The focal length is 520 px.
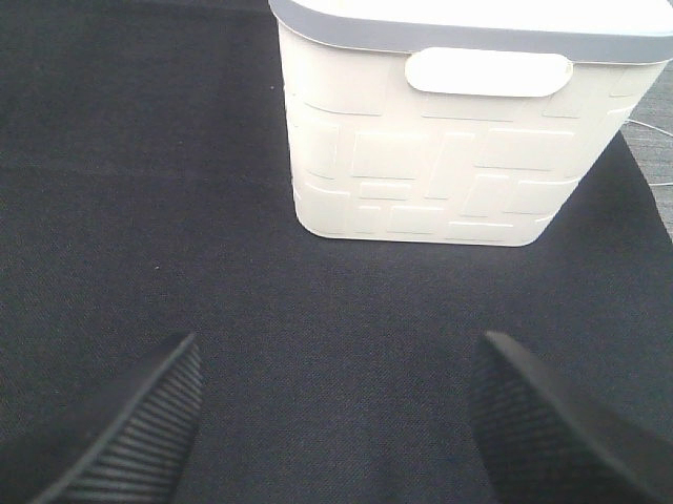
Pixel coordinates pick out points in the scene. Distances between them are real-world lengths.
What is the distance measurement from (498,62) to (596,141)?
100 mm

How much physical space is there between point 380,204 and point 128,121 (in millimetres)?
283

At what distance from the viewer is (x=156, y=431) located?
0.309 ft

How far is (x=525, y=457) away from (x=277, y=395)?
0.285 m

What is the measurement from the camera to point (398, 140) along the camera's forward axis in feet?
1.112

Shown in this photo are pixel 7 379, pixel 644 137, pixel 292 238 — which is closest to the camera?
pixel 7 379

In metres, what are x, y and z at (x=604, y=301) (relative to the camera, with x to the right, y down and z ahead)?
(0.215, 0.055, 0.428)

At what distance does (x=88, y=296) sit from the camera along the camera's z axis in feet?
1.307

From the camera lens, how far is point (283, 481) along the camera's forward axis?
0.328 meters

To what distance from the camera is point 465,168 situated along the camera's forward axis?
36.2cm

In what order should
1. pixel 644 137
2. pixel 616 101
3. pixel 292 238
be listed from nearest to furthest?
pixel 616 101 < pixel 292 238 < pixel 644 137

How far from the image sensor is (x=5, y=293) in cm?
39.6

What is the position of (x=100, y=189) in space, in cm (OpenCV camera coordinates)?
(-20.7, -3.9, 46.5)

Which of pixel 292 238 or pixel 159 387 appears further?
pixel 292 238

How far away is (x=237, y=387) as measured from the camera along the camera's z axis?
36.2cm

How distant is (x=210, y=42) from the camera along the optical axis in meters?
0.616

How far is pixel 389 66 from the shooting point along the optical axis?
289 millimetres

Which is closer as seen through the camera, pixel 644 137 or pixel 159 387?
pixel 159 387

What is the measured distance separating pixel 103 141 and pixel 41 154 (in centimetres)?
5.4

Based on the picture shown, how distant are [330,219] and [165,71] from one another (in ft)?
0.949

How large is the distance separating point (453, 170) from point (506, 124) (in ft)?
0.165

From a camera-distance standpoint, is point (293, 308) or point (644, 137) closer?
point (293, 308)

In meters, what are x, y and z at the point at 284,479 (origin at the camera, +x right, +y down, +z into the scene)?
(-0.032, 0.152, 0.328)
